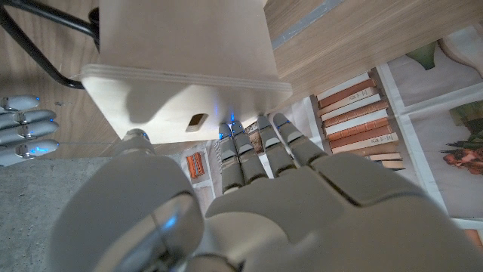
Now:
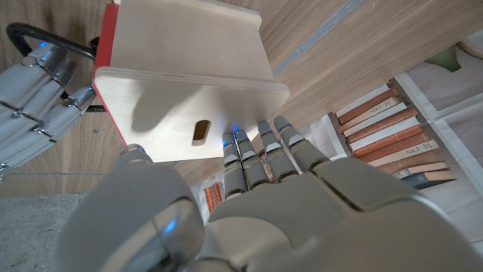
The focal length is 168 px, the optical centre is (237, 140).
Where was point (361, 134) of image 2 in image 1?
[336, 120]
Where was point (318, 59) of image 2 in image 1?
[305, 45]
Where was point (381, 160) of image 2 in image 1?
[350, 146]
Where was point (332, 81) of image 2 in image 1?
[316, 67]
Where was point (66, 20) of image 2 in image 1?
out of view
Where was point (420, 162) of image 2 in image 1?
[381, 151]
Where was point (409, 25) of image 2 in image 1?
[398, 19]
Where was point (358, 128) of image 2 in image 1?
[335, 113]
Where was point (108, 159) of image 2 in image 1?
[78, 129]
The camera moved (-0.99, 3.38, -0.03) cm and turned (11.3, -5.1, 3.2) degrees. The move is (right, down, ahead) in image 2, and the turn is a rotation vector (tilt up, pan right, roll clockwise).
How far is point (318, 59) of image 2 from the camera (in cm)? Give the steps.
In image 1: (305, 45)
Lens distortion: small, but non-square pixels can throw off triangulation
Depth by eye ≈ 28.2 cm
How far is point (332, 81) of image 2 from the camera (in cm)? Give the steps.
In image 1: (316, 67)
Lens distortion: small, but non-square pixels can throw off triangulation
Depth by eye ≈ 34.4 cm
